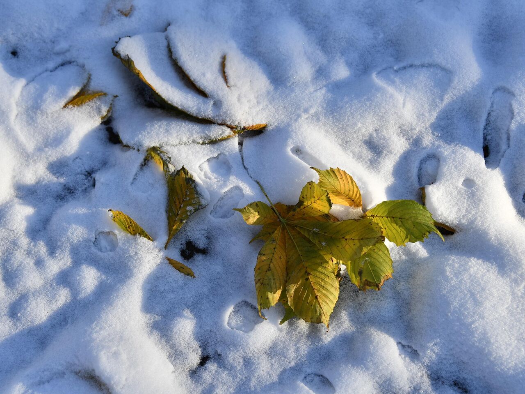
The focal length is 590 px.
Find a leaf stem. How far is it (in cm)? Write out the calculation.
Location: (270, 202)
Opposite edges: (254, 179), (283, 223)
Size in pixels = √((283 - 254)² + (223 - 179)²) = 53 px
Real size ≈ 6.2 cm
Depth = focal length × real size / size in pixels = 590 × 6.2 / 53 = 69.0 cm
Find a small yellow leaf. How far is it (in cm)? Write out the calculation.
Location: (271, 270)
Opposite edges: (259, 313), (279, 225)
Size in pixels = √((279 - 259)² + (313 - 225)²) = 90 px
Real size ≈ 10.2 cm
Depth = focal length × real size / size in pixels = 590 × 10.2 / 90 = 66.9 cm
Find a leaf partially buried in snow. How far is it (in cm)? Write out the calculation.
Location: (175, 83)
Opposite edges: (121, 39), (237, 134)
Size in pixels = √((237 - 121)² + (134 - 39)²) = 150 px
Real size ≈ 20.1 cm
Depth = focal length × real size / size in pixels = 590 × 20.1 / 150 = 79.1 cm
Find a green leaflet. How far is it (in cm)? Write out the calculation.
Location: (309, 281)
Opposite edges: (289, 226), (327, 327)
Size in pixels = √((327 - 289)² + (327 - 226)²) = 108 px
Real size ≈ 12.2 cm
Depth = focal length × real size / size in pixels = 590 × 12.2 / 108 = 66.6 cm
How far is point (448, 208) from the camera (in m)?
0.734
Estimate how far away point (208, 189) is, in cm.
74.2
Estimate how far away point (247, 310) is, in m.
0.700
